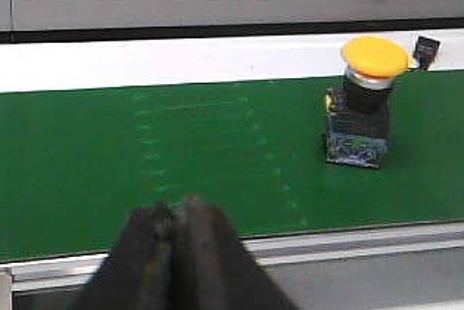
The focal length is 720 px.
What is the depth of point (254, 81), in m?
0.52
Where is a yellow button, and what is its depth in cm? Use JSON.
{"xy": [373, 55], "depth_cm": 44.3}
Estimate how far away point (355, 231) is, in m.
0.41
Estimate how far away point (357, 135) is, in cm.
44.6
